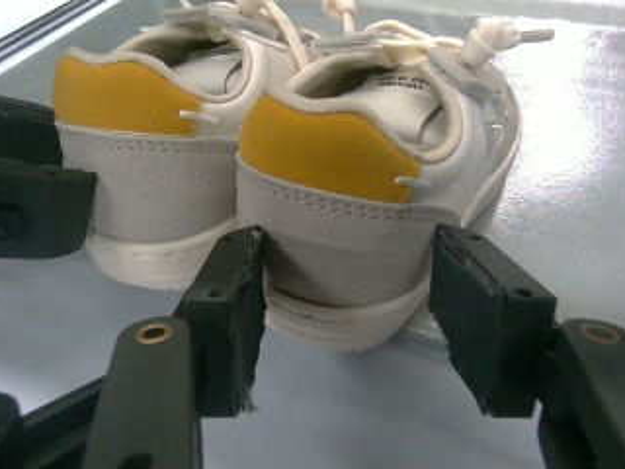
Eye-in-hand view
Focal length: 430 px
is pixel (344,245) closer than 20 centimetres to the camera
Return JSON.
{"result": true}

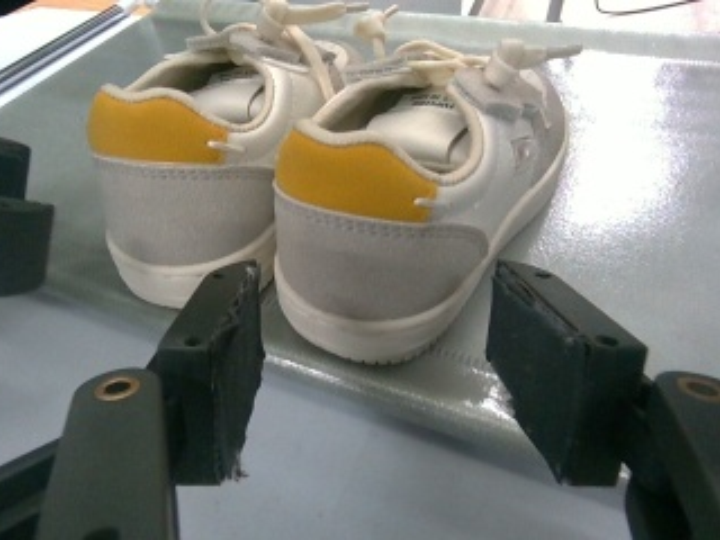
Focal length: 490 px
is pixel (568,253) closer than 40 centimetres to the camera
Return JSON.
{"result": true}

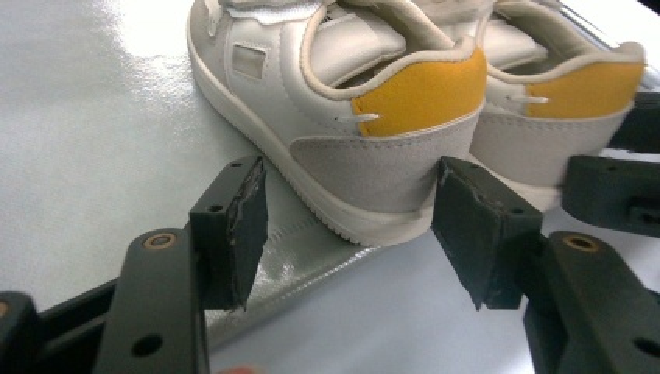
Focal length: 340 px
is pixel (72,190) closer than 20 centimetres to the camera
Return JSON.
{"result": true}

